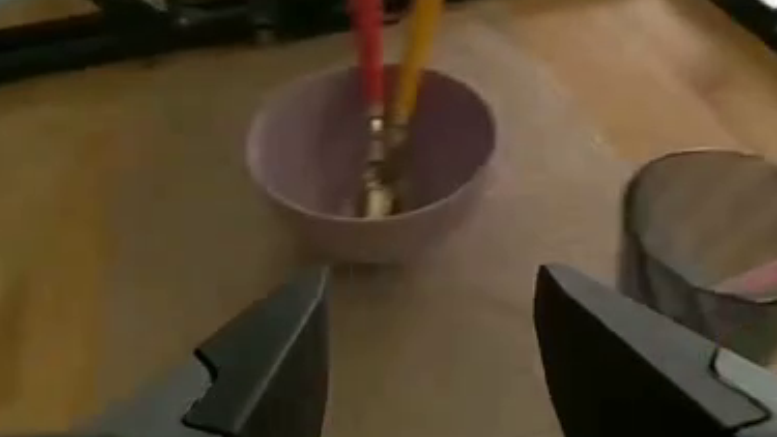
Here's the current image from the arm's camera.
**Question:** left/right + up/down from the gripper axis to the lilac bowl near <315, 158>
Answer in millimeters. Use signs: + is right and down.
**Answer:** -49, 94

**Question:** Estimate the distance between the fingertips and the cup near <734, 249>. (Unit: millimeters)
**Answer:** 254

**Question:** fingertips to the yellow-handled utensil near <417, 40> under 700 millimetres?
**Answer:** Yes

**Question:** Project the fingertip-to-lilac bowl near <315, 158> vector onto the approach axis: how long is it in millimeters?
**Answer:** 339

